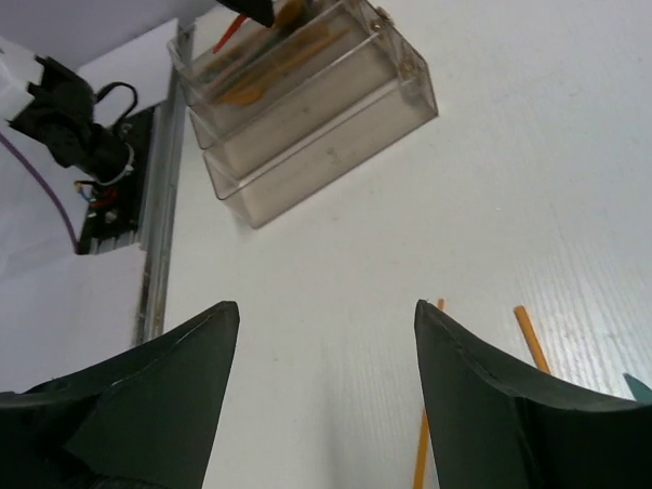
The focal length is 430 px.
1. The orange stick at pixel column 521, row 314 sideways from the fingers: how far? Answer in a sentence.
The lateral move that lines the hand up with the orange stick at pixel column 521, row 314 is 13.8 centimetres to the right.
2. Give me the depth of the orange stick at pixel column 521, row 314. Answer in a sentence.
As far as I can tell, the orange stick at pixel column 521, row 314 is 31.3 centimetres from the camera.
